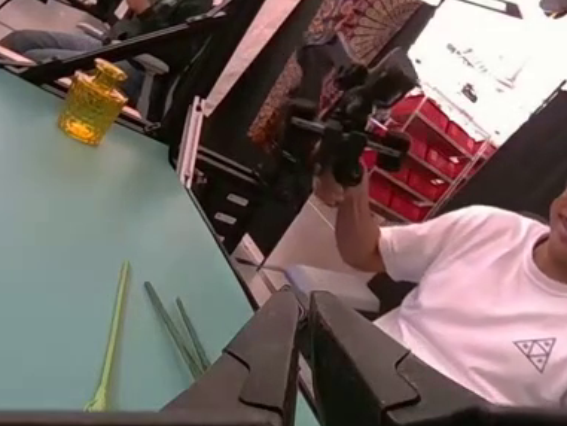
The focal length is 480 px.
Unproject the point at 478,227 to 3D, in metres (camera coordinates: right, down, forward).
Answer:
(0.302, 0.023, 0.759)

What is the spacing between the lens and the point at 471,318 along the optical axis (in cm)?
68.0

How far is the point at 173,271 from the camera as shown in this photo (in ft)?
1.628

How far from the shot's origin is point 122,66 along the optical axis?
0.747 m

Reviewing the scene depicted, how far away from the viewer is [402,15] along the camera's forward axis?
2842 millimetres

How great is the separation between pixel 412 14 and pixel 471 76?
62.7cm

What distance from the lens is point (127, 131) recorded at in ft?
2.539

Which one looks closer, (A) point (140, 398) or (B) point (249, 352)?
(B) point (249, 352)

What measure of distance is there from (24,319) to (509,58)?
10.832ft

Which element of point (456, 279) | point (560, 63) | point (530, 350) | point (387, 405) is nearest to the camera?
point (387, 405)

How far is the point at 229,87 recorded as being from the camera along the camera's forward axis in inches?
148.28

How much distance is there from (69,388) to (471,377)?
20.98 inches

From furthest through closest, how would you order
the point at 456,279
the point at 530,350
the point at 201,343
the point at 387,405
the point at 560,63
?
the point at 560,63
the point at 456,279
the point at 530,350
the point at 201,343
the point at 387,405

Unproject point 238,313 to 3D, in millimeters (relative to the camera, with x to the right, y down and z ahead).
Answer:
(-48, 107, 507)

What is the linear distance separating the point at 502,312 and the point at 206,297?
1.373 ft

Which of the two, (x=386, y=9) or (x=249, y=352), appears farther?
(x=386, y=9)

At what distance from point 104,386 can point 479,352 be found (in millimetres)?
515

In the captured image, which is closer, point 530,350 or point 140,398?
point 140,398

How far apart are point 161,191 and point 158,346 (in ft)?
1.017

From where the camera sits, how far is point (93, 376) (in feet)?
1.034

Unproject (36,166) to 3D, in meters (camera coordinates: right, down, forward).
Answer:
(-0.265, -0.050, 0.507)

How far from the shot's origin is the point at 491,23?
308.5 centimetres

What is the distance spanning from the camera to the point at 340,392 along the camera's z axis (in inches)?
3.00
